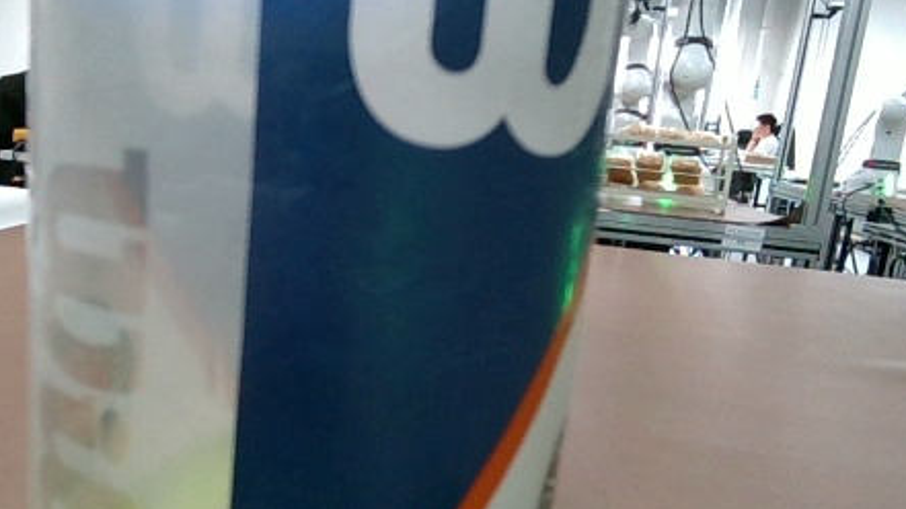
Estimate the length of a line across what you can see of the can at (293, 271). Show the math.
Real size ≈ 5.9 cm
Endpoints: (32, 270), (582, 274)
Size in the image = √((582 - 32)² + (274 - 270)²) = 550 px
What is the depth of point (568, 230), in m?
0.08
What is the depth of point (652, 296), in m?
0.83
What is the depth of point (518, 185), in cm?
7.8
